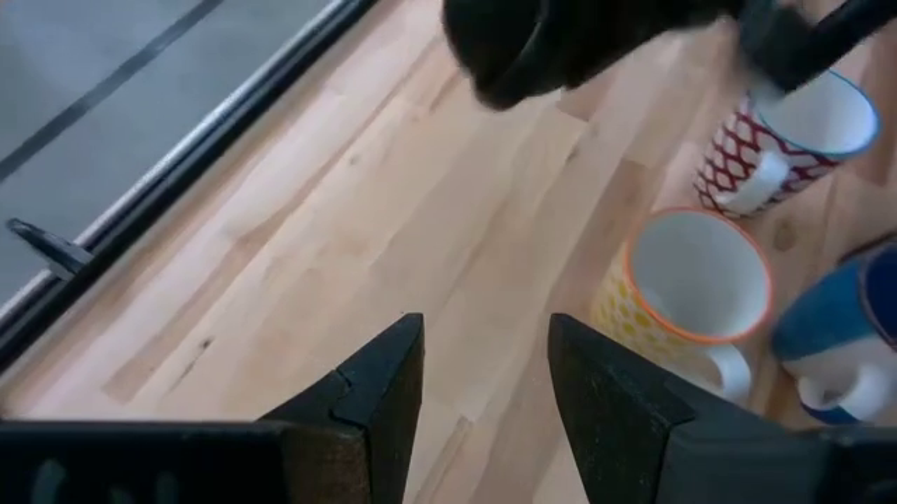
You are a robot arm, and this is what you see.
Suppose the picture is spun 180°: on which side of the yellow-rimmed patterned mug seen at column 683, row 298 does the blue mug seen at column 836, row 328 land, left or right? Answer in JSON.
Answer:
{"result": "left"}
Measured horizontally, which is nearer the right border of the photo: the yellow-rimmed patterned mug seen at column 683, row 298 or the blue mug seen at column 836, row 328? Answer in JSON.
Answer:
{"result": "the blue mug"}
Measuring sideways from the red-and-white patterned mug seen at column 782, row 140, which edge of the frame, right or left, could a ruler reach only in the longest distance? Answer in JSON.
Answer:
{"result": "left"}
If you slide a sheet of paper down over the printed photo from its top edge, which of the red-and-white patterned mug seen at column 782, row 140 or the blue mug seen at column 836, row 328 gets hidden first? Answer in JSON.
Answer:
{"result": "the red-and-white patterned mug"}
To extend this photo's scene beyond the gripper, continuing away from the red-and-white patterned mug seen at column 782, row 140, should I add canvas on the right or left edge? Answer in JSON.
Answer:
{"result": "left"}
